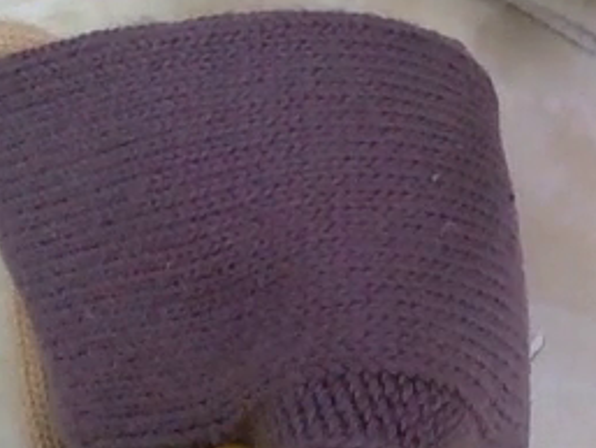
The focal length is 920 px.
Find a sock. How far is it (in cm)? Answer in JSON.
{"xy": [249, 214], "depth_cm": 10.1}
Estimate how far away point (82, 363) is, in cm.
10.6
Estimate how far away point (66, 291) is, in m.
0.106
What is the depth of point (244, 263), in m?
0.100
